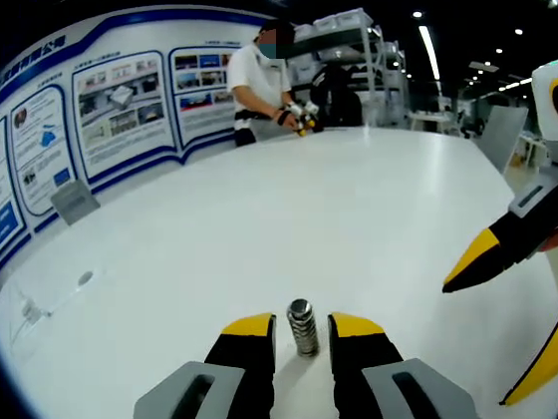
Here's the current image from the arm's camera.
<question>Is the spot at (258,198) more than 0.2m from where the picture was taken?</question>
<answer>yes</answer>
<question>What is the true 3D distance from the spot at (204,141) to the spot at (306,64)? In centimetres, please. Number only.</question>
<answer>150.6</answer>
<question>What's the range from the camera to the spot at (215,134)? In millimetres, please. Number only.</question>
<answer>2170</answer>
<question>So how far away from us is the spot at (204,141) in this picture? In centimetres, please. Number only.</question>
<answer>209.9</answer>
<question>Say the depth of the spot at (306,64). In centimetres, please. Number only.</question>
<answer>211.1</answer>
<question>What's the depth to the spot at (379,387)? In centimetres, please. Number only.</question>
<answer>4.1</answer>
